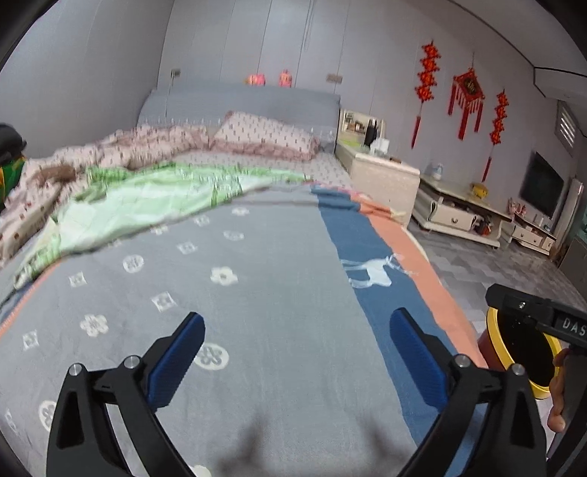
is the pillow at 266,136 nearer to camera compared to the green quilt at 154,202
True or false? false
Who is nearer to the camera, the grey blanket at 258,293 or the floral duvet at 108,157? The grey blanket is nearer the lens.
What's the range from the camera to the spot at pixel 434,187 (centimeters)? It's roughly 182.6 cm from the lens.
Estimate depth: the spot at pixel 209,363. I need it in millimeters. 233 mm, roughly.
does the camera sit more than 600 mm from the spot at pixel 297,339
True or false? false
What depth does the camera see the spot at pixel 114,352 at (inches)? About 8.0 in.
